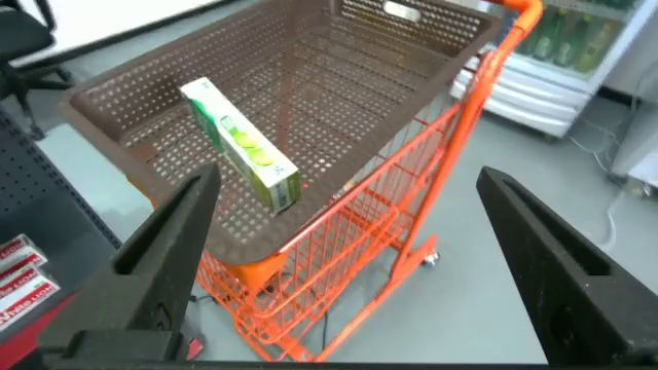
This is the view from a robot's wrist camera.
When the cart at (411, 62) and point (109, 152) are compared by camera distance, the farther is the cart at (411, 62).
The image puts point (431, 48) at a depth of 607 mm.
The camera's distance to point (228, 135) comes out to 399 mm.
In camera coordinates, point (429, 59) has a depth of 589 mm.
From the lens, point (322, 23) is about 672 mm away.
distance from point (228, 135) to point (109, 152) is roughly 124 mm
